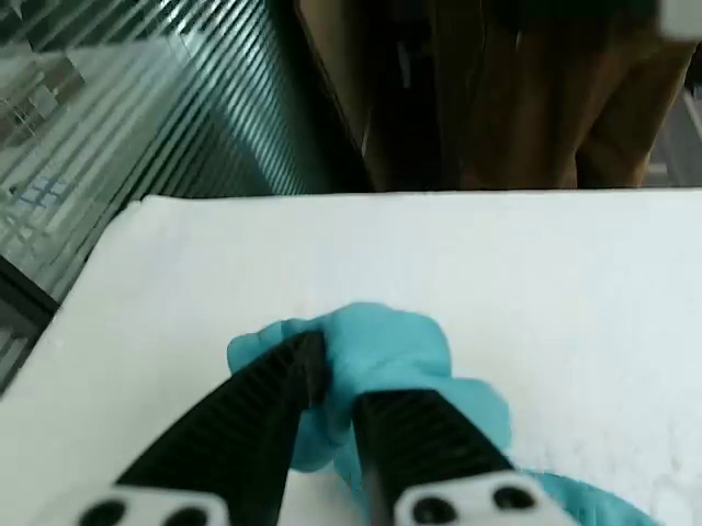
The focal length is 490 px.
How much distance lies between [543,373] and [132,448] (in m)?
0.367

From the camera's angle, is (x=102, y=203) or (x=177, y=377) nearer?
(x=177, y=377)

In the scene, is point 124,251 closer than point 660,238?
No

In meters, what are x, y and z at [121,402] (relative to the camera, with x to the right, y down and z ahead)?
(-0.220, 0.136, 0.480)

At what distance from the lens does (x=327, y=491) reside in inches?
15.24

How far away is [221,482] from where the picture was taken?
8.1 centimetres

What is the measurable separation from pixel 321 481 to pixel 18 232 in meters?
0.487

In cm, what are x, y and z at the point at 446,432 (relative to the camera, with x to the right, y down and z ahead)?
(1.8, 3.2, 9.5)

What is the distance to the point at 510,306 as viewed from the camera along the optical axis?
0.458 meters

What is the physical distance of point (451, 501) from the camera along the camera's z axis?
7.3 centimetres

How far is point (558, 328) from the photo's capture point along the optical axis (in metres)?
0.436

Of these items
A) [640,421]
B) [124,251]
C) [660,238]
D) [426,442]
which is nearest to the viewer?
[426,442]

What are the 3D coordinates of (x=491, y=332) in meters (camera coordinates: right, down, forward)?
(0.127, 0.063, 0.445)

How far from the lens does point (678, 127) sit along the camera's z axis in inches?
65.46

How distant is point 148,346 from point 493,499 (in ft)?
1.635

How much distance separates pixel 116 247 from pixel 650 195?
61.2 centimetres

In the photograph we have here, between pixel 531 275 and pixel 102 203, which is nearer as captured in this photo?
pixel 531 275

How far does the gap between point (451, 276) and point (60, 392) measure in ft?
1.342

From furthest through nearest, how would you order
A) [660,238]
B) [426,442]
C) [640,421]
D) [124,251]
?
[124,251] > [660,238] > [640,421] > [426,442]

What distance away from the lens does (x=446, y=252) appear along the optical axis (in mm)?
513

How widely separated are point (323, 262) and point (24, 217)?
38.4cm

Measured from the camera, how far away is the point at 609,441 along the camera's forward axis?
0.371 m

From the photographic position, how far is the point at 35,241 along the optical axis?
0.628 m
